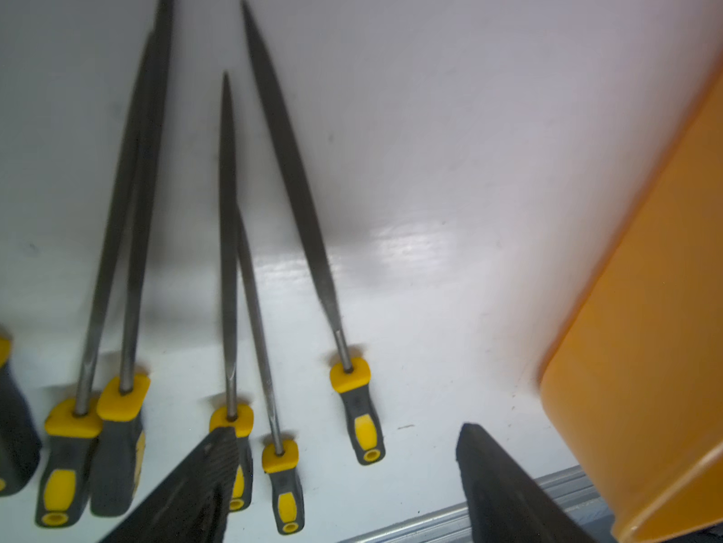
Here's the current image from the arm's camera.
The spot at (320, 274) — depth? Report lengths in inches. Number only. 4.1
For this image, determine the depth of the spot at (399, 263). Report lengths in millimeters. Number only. 113
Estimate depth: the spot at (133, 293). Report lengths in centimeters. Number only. 8.9
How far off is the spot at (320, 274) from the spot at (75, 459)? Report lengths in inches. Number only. 4.2
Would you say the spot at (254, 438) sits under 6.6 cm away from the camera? nope
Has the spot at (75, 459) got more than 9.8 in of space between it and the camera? nope
